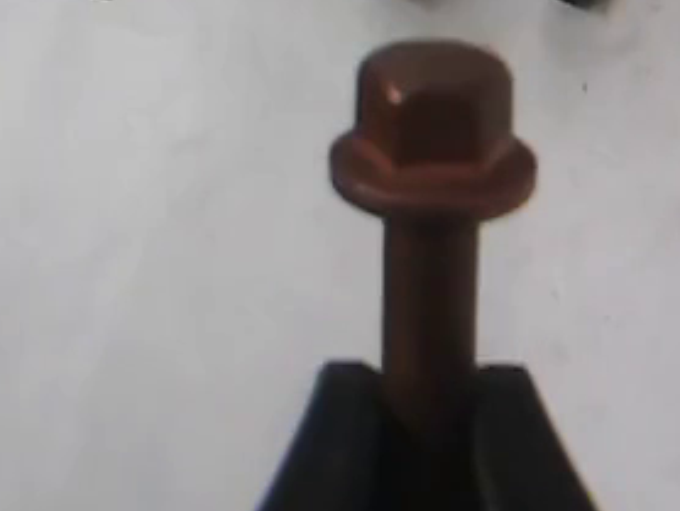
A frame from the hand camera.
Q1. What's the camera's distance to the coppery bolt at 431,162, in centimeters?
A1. 9.7 centimeters

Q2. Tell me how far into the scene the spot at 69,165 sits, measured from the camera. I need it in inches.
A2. 14.7 inches

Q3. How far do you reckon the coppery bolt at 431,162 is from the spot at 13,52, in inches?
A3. 12.5 inches

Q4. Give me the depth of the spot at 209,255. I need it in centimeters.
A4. 33.9 centimeters

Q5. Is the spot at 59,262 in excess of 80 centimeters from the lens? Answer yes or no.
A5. no

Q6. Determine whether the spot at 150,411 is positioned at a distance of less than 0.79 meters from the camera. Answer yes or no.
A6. yes

